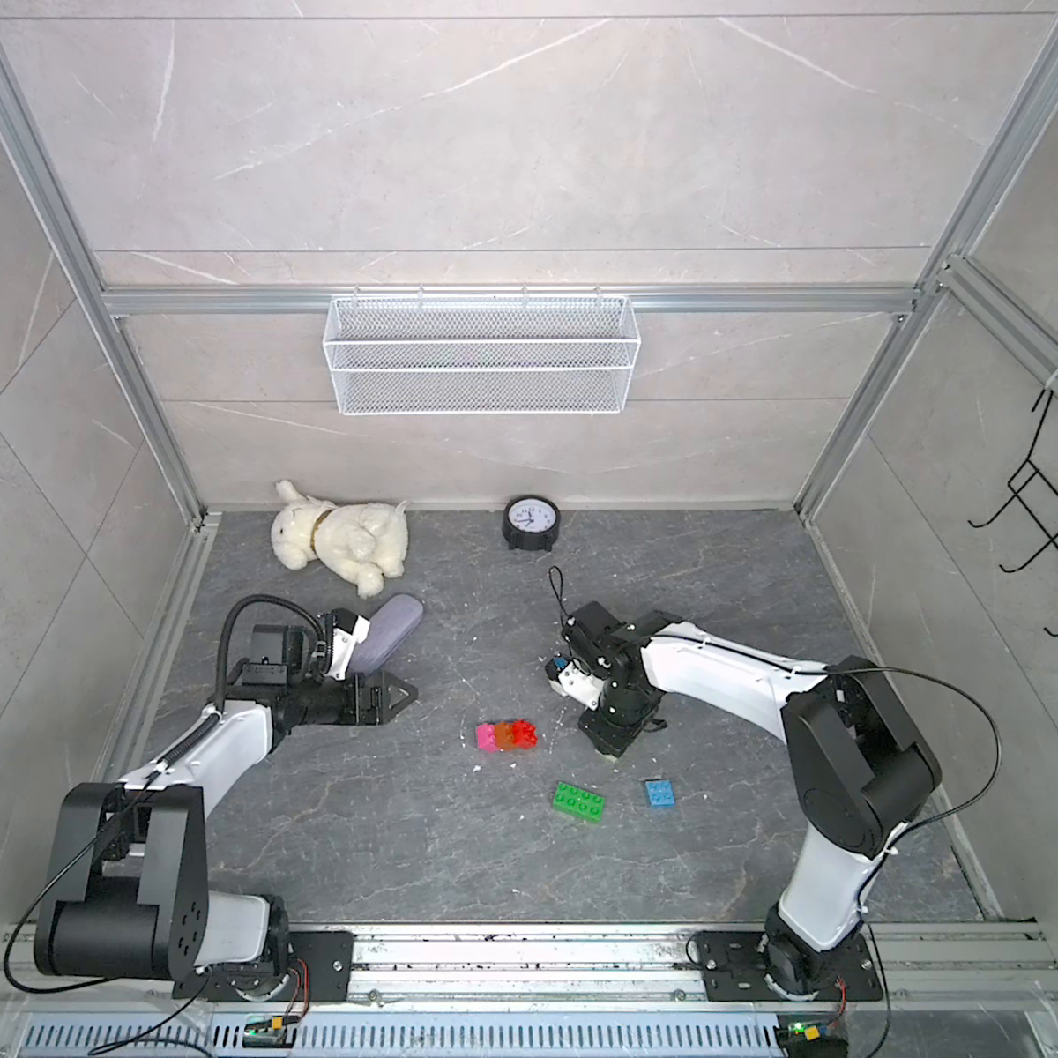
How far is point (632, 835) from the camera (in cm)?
84.8
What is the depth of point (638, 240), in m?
0.88
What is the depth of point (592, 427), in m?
1.12
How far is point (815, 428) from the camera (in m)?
1.13
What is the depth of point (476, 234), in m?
0.87
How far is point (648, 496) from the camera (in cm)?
126.3
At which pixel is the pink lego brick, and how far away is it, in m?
(485, 737), 0.903 m
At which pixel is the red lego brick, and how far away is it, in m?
(524, 734), 0.908 m
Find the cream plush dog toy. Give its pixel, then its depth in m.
(363, 543), 1.032 m
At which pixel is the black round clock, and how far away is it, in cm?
(532, 522), 117.4 cm
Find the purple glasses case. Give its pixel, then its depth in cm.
(391, 618), 103.7 cm
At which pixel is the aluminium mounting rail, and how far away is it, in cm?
(424, 992), 74.4 cm
